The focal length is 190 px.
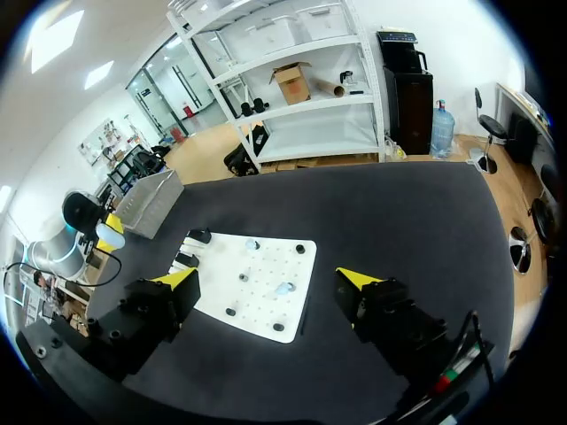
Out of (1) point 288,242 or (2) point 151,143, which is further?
(2) point 151,143

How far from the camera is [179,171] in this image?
9.250ft

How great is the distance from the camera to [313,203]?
34.4cm

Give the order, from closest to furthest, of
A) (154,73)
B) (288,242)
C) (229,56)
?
(288,242) < (229,56) < (154,73)

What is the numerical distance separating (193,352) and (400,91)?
1604mm

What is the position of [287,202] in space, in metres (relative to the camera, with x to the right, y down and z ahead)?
(0.030, -0.008, 0.370)

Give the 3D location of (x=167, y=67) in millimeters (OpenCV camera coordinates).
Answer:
(-2202, -2932, 2668)

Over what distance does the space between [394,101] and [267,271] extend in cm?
147.6

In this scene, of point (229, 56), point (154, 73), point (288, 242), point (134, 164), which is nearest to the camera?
point (288, 242)

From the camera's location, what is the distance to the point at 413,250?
0.21 m

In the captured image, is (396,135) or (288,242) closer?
(288,242)

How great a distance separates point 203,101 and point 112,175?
8.101ft

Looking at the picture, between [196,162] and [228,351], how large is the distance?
2942mm

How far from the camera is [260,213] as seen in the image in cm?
37.6

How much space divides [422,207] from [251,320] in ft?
1.08

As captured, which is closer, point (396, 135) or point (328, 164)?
point (396, 135)

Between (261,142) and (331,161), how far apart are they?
763 millimetres

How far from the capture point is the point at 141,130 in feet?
11.47

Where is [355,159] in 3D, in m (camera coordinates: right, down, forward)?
(0.704, -0.395, 1.443)

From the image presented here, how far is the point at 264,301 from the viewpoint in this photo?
0.25 m

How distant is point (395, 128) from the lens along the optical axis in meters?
1.17

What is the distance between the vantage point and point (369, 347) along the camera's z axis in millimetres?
156

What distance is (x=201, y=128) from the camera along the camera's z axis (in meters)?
3.95
